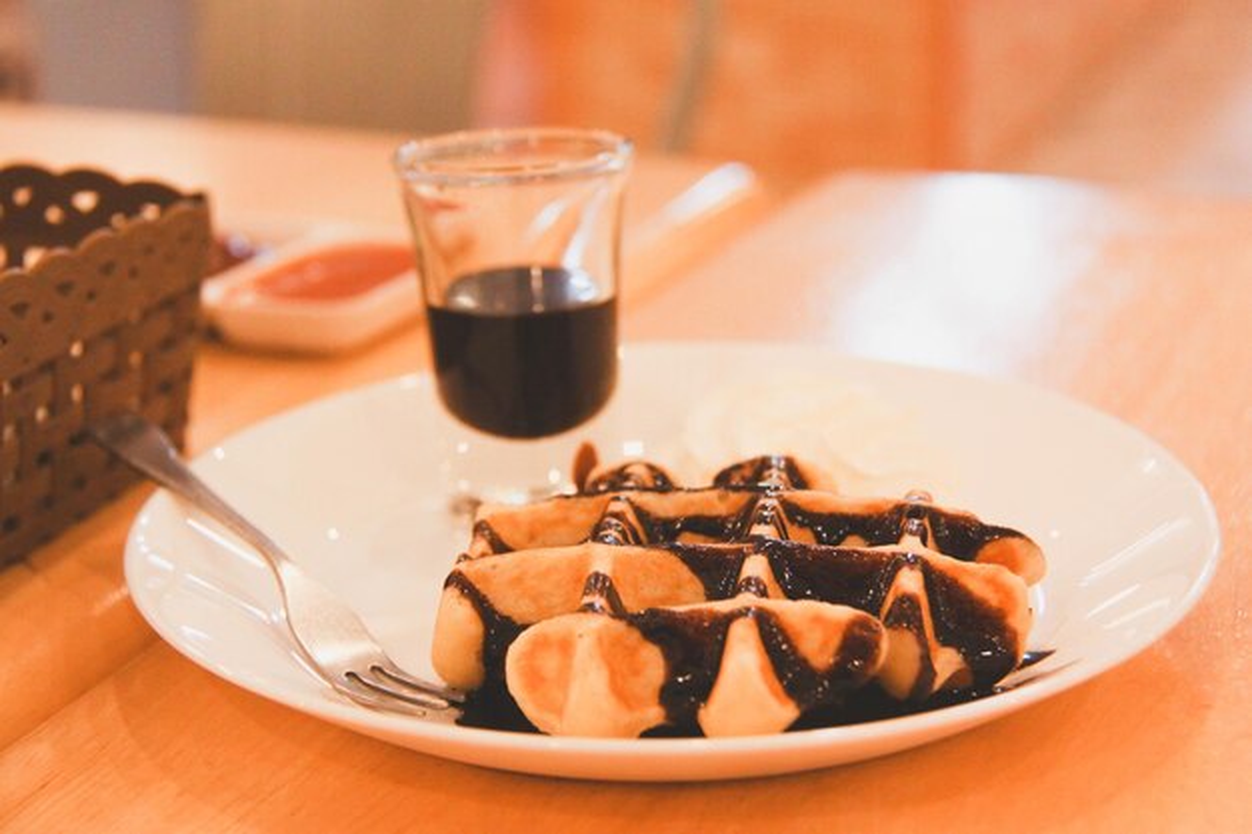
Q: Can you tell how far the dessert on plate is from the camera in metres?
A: approx. 0.424 m
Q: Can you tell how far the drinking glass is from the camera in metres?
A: approx. 0.551 m
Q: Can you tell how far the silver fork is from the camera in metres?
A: approx. 0.472 m
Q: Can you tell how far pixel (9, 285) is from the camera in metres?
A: approx. 0.479 m
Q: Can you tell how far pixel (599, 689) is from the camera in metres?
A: approx. 0.401 m
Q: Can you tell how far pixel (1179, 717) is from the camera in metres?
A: approx. 0.428 m
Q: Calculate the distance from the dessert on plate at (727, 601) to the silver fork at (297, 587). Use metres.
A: approx. 0.100 m
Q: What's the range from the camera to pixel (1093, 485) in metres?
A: approx. 0.502 m
